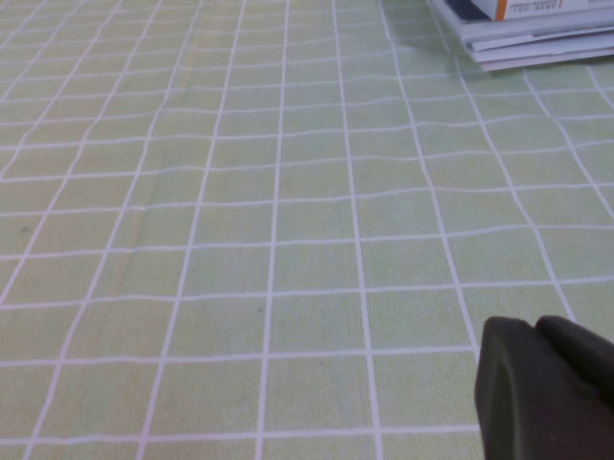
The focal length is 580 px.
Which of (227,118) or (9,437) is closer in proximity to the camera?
(9,437)

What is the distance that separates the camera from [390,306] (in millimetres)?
284

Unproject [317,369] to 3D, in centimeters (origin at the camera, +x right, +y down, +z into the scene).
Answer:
(0.4, 6.0, 26.3)

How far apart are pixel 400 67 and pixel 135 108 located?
0.215 m

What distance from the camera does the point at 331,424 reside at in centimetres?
24.1

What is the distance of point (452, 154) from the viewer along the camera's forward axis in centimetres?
37.0

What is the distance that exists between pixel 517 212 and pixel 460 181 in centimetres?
4.1

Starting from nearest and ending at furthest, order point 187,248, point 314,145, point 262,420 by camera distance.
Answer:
point 262,420 → point 187,248 → point 314,145

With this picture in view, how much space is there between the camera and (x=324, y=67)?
0.487m

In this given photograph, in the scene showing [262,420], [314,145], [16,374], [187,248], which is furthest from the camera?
[314,145]

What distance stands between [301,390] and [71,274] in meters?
0.162

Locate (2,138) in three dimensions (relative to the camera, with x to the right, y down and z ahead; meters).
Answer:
(-0.243, -0.077, 0.467)

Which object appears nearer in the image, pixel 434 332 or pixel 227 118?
pixel 434 332

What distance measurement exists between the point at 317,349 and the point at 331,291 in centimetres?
3.7

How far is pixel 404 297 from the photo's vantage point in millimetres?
287

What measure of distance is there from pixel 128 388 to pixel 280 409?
2.91 inches

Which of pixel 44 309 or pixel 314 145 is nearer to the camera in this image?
pixel 44 309

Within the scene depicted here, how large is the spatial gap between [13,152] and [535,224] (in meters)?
0.374

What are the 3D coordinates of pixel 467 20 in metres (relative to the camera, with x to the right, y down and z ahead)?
(0.118, -0.160, 0.437)

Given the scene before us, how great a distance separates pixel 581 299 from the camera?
269mm

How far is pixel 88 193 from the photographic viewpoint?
394 millimetres

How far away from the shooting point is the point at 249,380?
26.4 cm

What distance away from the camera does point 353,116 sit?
423 mm
